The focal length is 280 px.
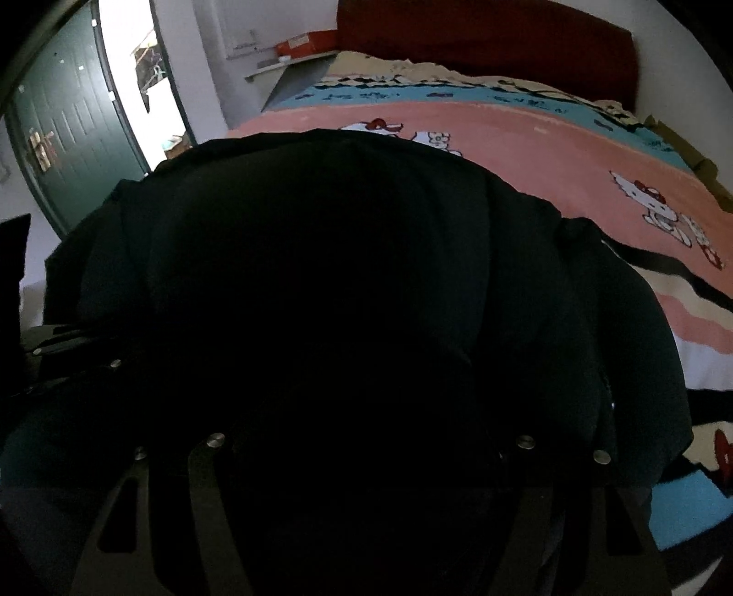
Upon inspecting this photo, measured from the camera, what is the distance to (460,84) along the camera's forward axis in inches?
28.41

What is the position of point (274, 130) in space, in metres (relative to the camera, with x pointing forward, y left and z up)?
(0.518, 0.224, 0.414)

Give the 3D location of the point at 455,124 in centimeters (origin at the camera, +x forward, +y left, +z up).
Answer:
(44.0, -15.8, 36.3)

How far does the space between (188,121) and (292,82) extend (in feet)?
1.725

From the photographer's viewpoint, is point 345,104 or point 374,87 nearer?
point 345,104

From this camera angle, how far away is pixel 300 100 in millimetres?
782

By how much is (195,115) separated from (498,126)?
1.256 m

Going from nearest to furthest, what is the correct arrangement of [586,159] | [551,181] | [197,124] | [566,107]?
[551,181]
[586,159]
[566,107]
[197,124]

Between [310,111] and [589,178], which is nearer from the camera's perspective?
[589,178]

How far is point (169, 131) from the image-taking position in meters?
1.772

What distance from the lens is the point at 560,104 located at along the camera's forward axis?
589 millimetres

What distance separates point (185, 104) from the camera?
31.76 inches

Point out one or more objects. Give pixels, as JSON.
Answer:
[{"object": "green door", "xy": [68, 119]}]

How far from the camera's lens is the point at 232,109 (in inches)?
35.03

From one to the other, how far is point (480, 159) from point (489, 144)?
0.074m

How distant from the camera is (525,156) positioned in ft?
1.140

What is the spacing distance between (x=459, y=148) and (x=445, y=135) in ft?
0.204

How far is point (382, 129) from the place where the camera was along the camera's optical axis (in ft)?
1.429
